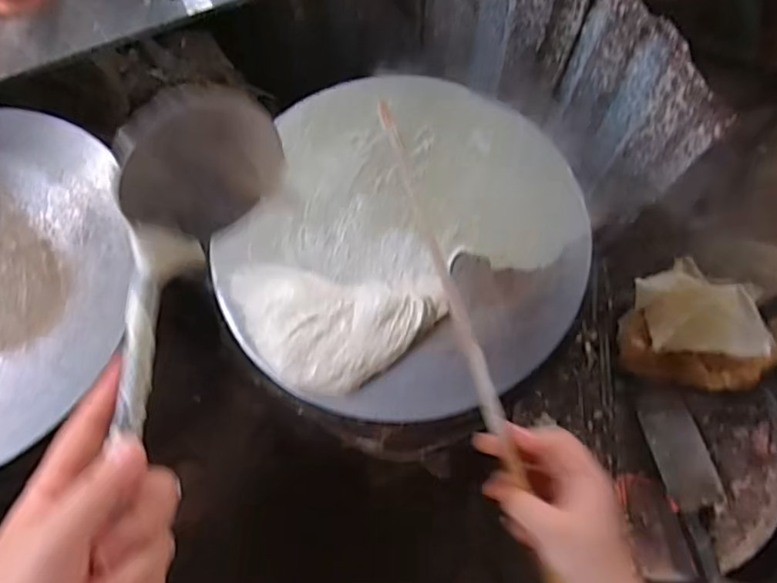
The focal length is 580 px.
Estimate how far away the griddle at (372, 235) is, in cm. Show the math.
Endpoints: (210, 249), (590, 249)
True size ~ 37.3 cm
Apparent size = 590 - 210 = 380 px
Distance = focal length * true size / apparent size = 580 * 37.3 / 380 = 56.9 cm
